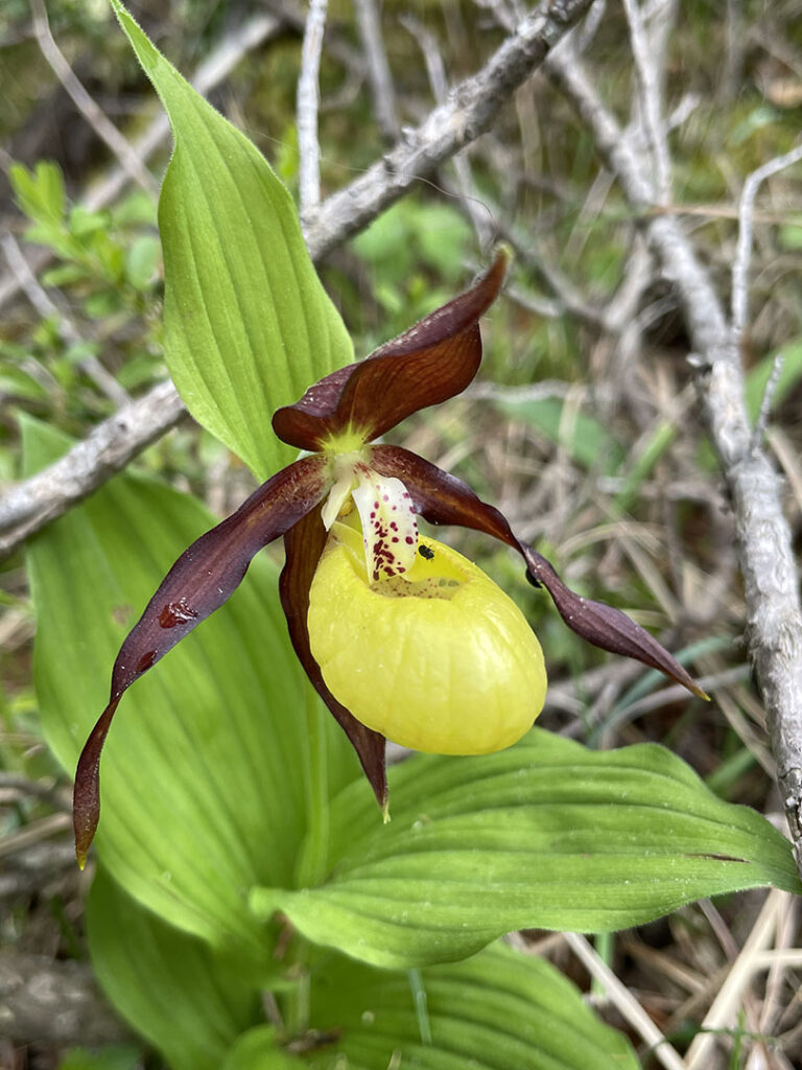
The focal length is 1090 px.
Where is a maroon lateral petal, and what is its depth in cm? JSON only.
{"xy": [191, 608], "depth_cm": 13.6}
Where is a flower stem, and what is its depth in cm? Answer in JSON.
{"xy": [314, 798], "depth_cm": 15.6}
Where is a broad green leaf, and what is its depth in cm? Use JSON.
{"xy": [179, 713], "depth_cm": 16.5}
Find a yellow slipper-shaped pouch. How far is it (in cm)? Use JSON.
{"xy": [424, 649], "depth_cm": 13.3}
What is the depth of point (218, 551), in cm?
14.0
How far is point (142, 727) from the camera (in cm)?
16.3
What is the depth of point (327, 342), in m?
0.148
